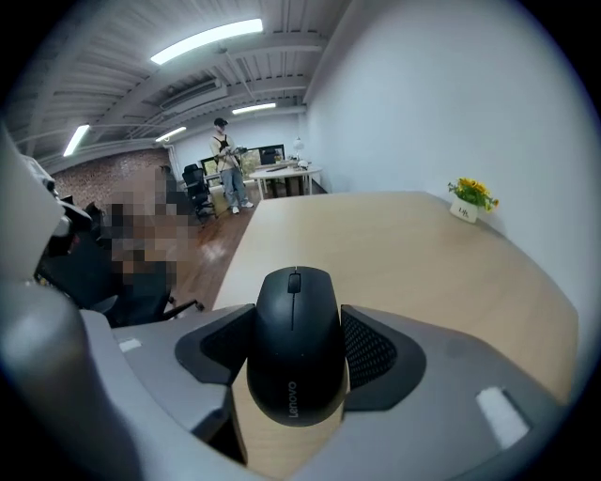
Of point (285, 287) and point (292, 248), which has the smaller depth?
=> Point (285, 287)
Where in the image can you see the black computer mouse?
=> (295, 343)
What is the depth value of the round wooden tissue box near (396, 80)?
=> There isn't a round wooden tissue box in this view.
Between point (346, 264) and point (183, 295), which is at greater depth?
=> Point (183, 295)
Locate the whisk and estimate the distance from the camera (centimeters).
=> This image doesn't seem to have a whisk in it.
